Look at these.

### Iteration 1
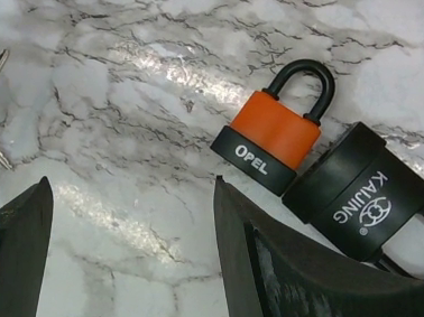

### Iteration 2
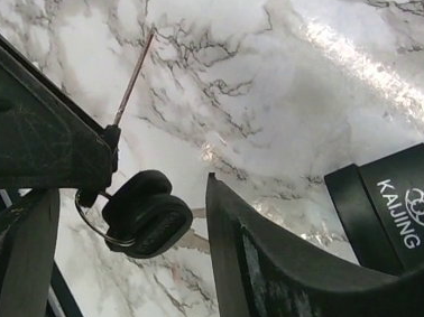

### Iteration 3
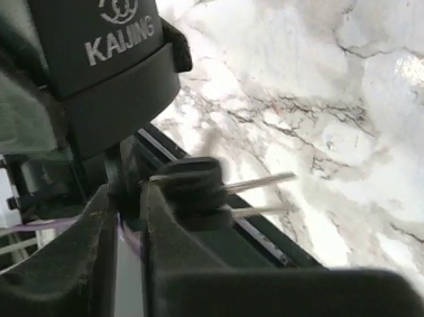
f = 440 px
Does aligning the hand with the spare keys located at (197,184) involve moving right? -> Yes.
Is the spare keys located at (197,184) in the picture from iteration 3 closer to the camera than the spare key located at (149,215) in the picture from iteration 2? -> No.
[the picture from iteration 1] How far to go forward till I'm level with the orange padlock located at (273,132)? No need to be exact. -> Approx. 3 inches.
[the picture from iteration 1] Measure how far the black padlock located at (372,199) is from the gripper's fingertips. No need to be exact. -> Approx. 5 inches.
